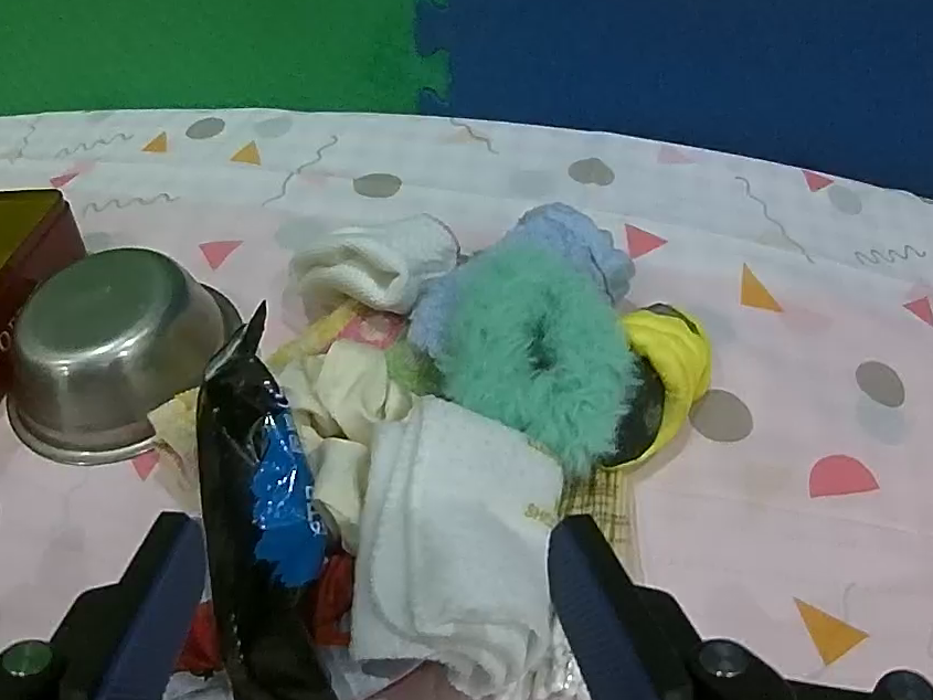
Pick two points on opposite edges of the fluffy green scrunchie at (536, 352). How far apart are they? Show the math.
Actual span ≈ 7.5 cm
Opposite edges: (456, 298), (626, 405)
Apparent span = √((626 - 456)² + (405 - 298)²) = 201 px
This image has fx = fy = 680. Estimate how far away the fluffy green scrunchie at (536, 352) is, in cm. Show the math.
Depth = focal length · actual span / apparent span = 680 · 7.5 / 201 = 25.4 cm
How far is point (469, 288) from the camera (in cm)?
25.7
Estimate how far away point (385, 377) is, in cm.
25.1
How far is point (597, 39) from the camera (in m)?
0.422
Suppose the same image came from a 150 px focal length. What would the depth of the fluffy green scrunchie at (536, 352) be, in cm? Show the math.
Depth = focal length · actual span / apparent span = 150 · 7.5 / 201 = 5.6 cm
